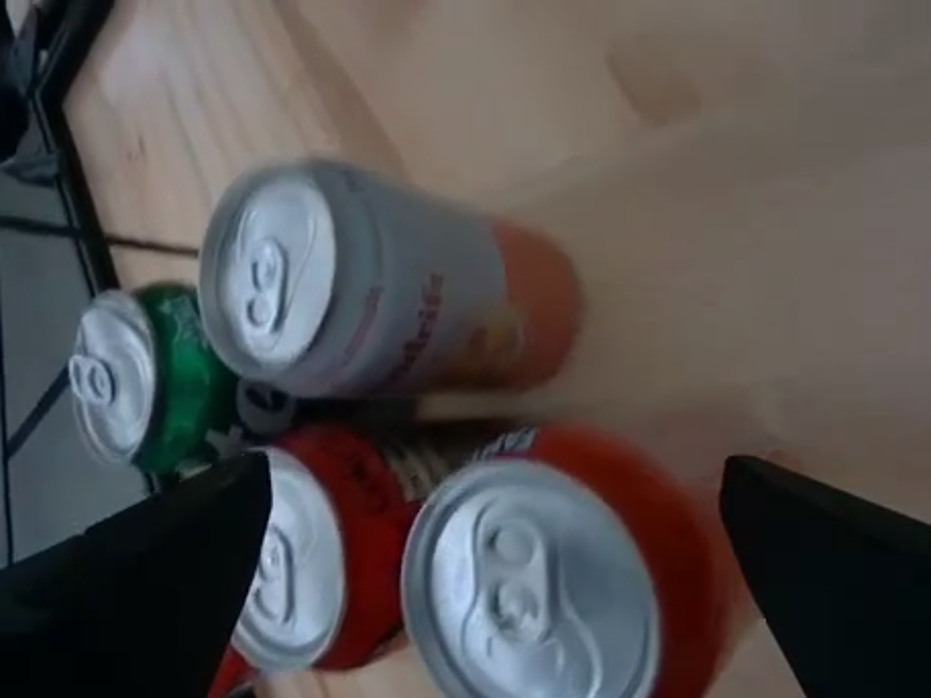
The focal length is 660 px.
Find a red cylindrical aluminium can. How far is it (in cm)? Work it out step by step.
Position in the image: (355, 479)
Endpoints: (345, 668), (380, 437)
Apparent size = sqrt((380 - 345)^2 + (668 - 437)^2) = 234 px
True size: about 5.8 cm
Distance from the camera = focal length * true size / apparent size = 660 * 5.8 / 234 = 16.4 cm
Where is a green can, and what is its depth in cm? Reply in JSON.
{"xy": [170, 414], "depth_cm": 20.8}
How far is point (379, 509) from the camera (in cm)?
16.2
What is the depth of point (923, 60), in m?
0.193
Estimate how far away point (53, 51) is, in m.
0.582
